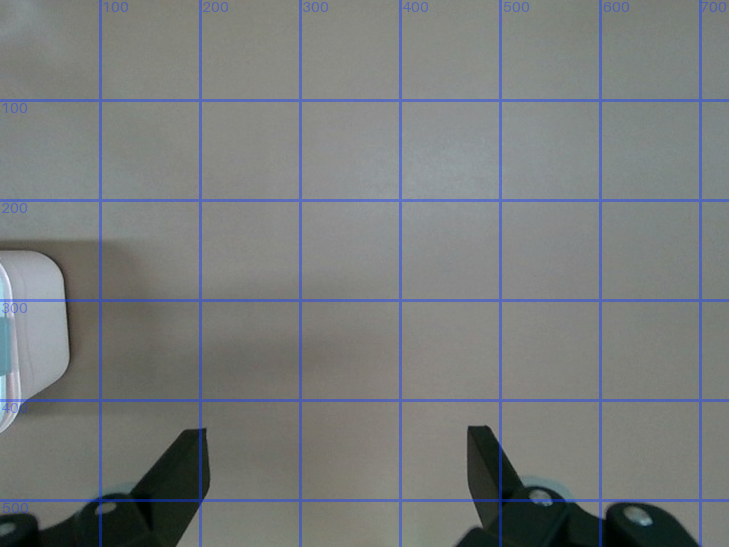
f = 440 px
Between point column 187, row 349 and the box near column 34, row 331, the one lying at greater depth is point column 187, row 349.
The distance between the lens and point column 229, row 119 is 60.8cm.
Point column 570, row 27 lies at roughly 59.4cm from the camera.
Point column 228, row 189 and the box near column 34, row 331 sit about 29.9cm from each other.
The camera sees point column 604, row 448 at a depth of 66.8cm.
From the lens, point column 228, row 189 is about 62.0cm away.
